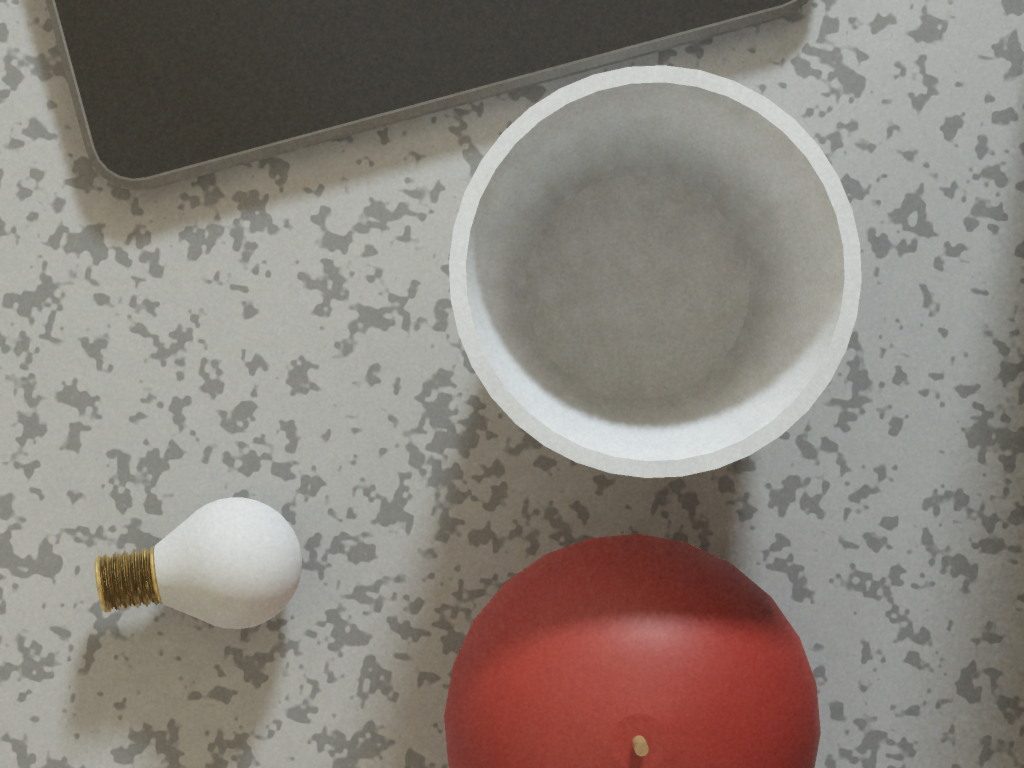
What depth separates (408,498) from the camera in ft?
1.922

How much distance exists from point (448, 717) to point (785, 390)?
0.090 metres

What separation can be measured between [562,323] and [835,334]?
86 millimetres

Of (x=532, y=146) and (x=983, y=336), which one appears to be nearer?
(x=532, y=146)

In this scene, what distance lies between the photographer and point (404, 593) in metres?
0.586

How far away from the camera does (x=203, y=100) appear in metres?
0.578

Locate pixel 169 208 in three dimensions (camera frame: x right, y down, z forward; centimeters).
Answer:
(-7.0, -3.6, 58.6)

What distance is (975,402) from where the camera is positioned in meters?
0.586

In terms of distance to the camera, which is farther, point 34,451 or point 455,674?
point 34,451

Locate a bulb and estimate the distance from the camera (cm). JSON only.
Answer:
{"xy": [211, 567], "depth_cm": 56.0}

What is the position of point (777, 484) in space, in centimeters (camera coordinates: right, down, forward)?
(5.4, 2.0, 58.6)

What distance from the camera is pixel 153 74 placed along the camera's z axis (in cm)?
57.8

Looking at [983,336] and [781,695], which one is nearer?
[781,695]

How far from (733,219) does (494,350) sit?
7.8cm

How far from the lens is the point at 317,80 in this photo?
0.578 metres

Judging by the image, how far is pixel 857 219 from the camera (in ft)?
1.922

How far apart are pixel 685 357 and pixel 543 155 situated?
0.067m

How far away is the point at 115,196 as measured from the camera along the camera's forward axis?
58.6 cm
